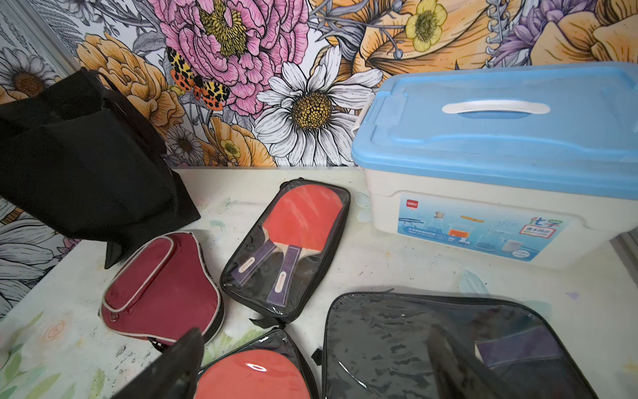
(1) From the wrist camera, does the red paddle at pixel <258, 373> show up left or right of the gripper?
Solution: Left.
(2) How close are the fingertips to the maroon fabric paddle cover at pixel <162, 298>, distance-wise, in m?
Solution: 0.402 m.
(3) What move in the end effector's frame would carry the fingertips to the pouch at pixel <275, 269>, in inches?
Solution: 2.7 in left, then 7.0 in down, then 9.6 in forward.
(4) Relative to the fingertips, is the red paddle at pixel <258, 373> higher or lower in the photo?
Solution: Lower.
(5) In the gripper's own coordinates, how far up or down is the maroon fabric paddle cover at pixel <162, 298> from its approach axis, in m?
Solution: 0.214 m down.
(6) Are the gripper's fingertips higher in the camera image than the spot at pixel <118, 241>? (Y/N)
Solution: N.
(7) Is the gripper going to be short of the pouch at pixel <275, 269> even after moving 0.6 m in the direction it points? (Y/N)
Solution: N.
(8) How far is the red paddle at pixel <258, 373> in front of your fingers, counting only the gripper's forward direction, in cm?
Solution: 11.2 cm.
